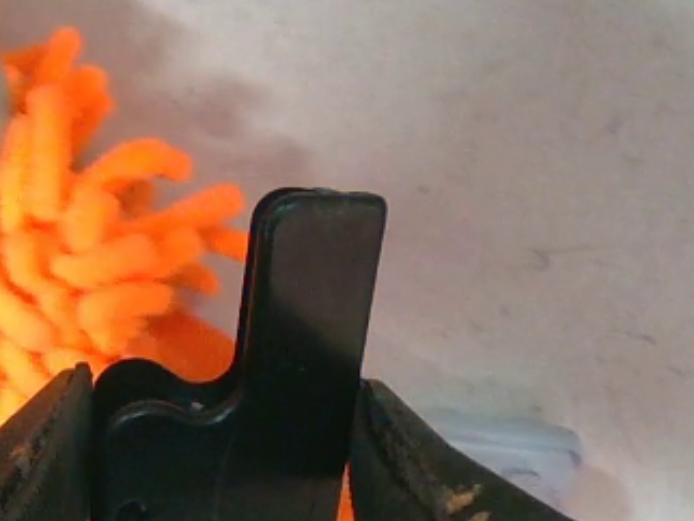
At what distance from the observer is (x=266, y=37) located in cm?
20.3

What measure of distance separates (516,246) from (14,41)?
130mm

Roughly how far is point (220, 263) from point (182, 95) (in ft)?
0.135

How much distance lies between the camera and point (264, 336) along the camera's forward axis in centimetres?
12.7

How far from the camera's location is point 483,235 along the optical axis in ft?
0.695

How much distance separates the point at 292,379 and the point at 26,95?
7.9 cm

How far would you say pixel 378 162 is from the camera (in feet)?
0.683

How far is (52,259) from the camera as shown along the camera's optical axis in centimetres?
16.1

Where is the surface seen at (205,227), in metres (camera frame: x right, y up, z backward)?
(-0.029, 0.007, -0.171)

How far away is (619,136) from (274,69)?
8.4 centimetres

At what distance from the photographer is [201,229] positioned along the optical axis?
0.170m

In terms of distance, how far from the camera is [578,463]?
0.204 m

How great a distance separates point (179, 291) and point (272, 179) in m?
0.039

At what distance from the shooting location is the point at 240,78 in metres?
0.203

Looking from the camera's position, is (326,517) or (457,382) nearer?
(326,517)

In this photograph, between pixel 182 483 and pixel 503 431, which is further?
pixel 503 431

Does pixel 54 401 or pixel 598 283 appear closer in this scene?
pixel 54 401

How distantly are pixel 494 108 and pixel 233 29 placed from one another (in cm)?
6.5

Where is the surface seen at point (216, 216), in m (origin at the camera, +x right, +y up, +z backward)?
(-0.026, 0.009, -0.171)

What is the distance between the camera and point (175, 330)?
0.171m

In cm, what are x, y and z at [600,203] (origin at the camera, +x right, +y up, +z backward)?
(6.0, 1.3, -21.4)
